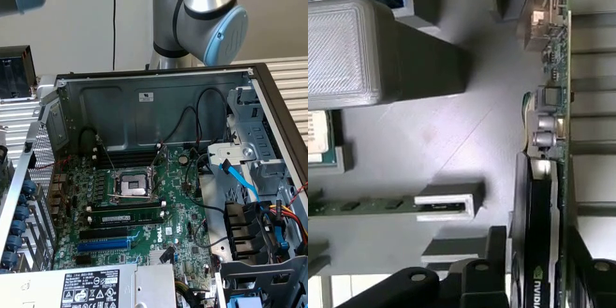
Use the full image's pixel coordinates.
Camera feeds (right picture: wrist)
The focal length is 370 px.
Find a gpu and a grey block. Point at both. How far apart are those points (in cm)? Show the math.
Gpu: pixel (553, 154), depth ≈ 13.3 cm
Grey block: pixel (329, 49), depth ≈ 9.4 cm
Gap across the image ≈ 7.0 cm
Depth gap = 13.3 - 9.4 = 3.9 cm
Distance = √(gap across the image² + depth gap²) = √(7.0² + 3.9²) = 8.0 cm
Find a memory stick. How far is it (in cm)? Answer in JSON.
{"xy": [357, 205], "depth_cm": 23.5}
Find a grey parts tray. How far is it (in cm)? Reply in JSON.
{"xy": [442, 125], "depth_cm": 23.8}
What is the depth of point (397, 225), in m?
0.244
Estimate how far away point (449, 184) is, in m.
0.238
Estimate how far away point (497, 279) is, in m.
0.097
